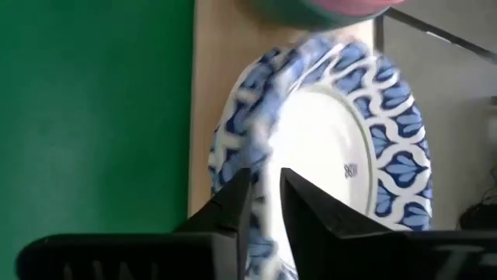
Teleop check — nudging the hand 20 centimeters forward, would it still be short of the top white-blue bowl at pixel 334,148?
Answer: nope
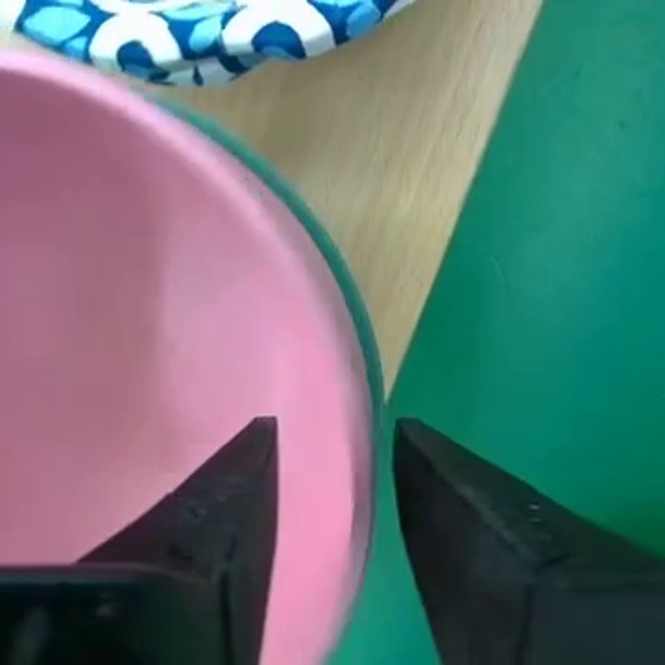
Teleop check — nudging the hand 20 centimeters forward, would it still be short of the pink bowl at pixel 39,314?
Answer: nope
